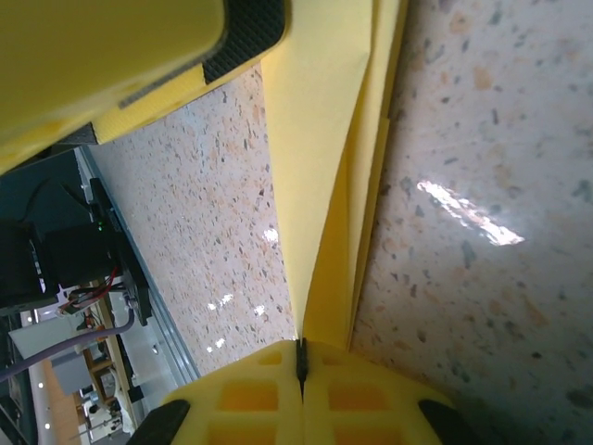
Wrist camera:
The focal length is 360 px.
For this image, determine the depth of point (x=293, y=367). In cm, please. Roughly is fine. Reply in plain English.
Point (x=293, y=367) sits 7 cm from the camera.

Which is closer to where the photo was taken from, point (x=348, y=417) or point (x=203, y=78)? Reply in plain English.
Checking point (x=348, y=417) against point (x=203, y=78), the one with less depth is point (x=348, y=417).

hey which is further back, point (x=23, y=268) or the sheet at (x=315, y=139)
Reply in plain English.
Of point (x=23, y=268) and the sheet at (x=315, y=139), the one with the larger depth is point (x=23, y=268).

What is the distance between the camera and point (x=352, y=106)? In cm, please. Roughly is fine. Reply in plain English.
From where the picture was taken, point (x=352, y=106) is about 6 cm away.

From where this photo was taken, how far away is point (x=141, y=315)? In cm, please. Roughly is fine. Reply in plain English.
Point (x=141, y=315) appears at a camera distance of 36 cm.

